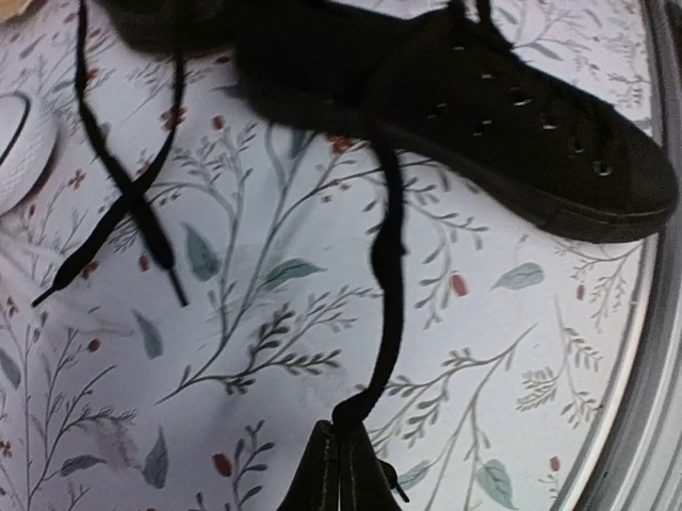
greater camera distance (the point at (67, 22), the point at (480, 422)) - The point at (67, 22)
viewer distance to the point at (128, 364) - 0.14 m
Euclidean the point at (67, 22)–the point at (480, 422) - 0.42 m
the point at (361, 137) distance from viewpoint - 0.17 m
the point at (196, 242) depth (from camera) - 0.16 m
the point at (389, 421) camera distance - 0.14 m
